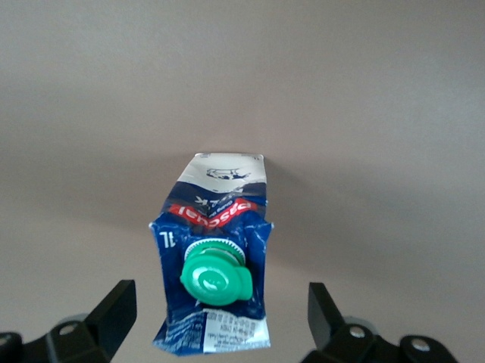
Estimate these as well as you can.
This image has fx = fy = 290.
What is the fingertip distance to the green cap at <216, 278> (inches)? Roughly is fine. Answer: 1
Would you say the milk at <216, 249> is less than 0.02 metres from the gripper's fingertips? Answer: No
